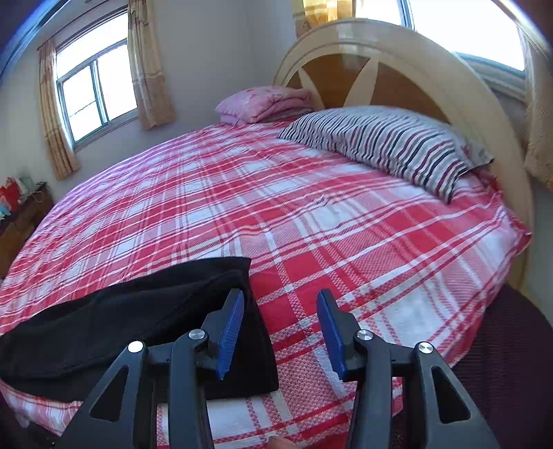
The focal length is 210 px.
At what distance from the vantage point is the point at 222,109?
1.151 m

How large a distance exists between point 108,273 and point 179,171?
427 millimetres

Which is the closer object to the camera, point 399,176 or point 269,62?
point 399,176

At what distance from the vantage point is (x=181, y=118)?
1794mm

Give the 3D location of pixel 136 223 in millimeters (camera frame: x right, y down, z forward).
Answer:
(-321, -33, 402)

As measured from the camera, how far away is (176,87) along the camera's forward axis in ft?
5.174

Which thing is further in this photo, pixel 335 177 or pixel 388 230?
pixel 335 177

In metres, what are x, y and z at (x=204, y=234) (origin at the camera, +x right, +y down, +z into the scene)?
(-0.108, -0.006, 0.298)

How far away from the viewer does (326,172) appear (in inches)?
16.61

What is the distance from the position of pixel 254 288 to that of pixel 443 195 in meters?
0.312

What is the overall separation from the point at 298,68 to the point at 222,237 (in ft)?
4.211

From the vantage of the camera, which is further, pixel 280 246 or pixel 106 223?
pixel 106 223

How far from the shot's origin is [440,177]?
0.268 metres

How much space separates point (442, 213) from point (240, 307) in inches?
10.87

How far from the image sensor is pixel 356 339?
2.75 inches

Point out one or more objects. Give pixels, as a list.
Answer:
- headboard (397, 52)

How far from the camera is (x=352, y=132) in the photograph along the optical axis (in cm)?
44.7

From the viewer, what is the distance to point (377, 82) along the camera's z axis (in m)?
0.585
